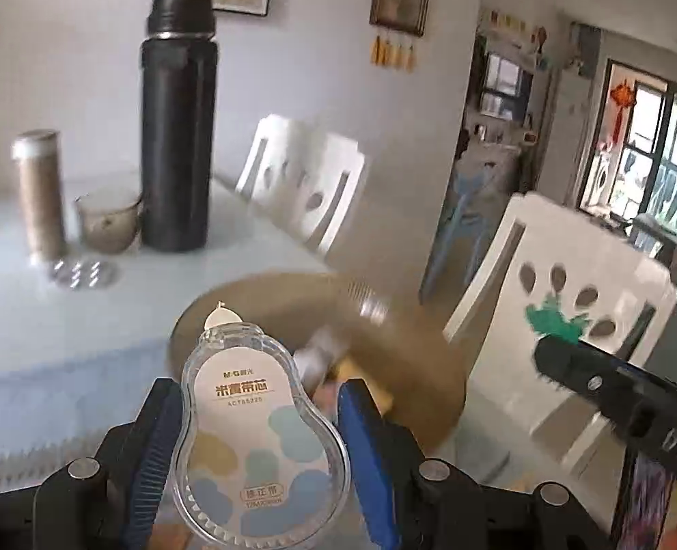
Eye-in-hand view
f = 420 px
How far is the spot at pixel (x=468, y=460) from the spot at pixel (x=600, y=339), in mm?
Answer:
415 millimeters
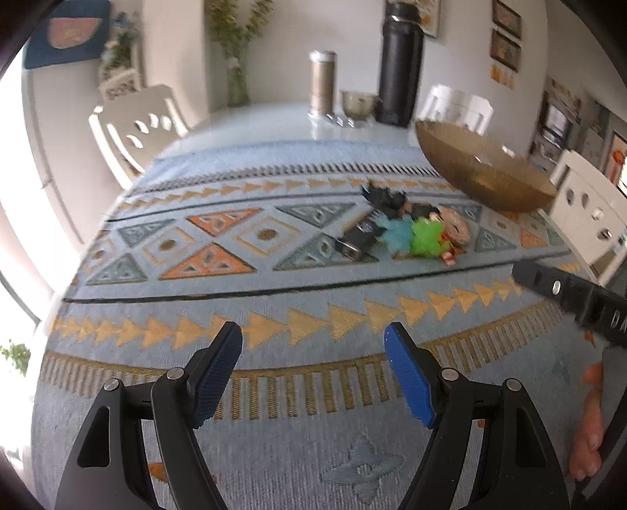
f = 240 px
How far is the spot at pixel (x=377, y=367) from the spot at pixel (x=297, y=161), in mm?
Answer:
298 millimeters
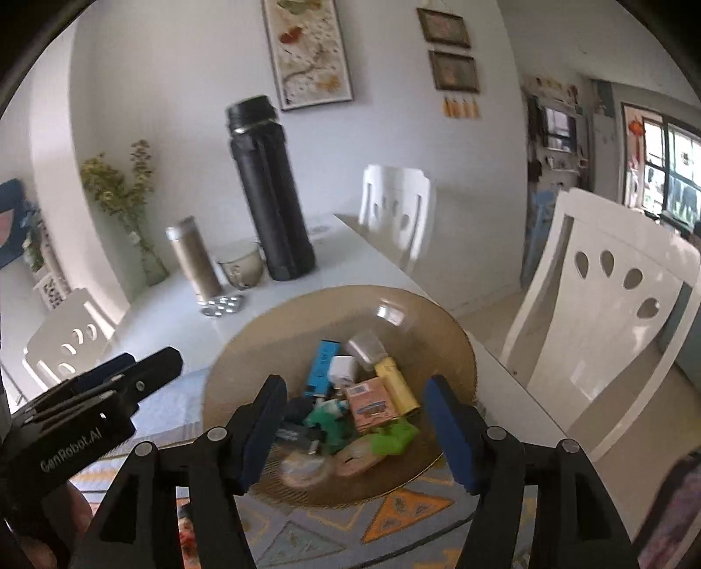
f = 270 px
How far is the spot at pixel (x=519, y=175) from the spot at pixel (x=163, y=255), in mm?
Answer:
1694 millimeters
